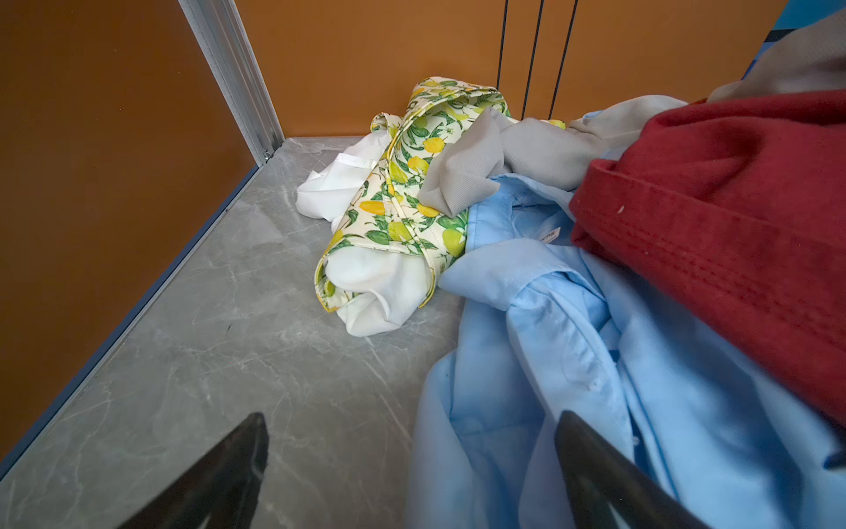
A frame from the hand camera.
Q: Should someone behind the camera, looking the same way, grab the light blue cloth near (x=694, y=414) with their left or right hand to avoid reaching across their body?
A: right
Q: After flipping this image so left swaps with right, is the light blue cloth near (x=694, y=414) on the right or left?
A: left
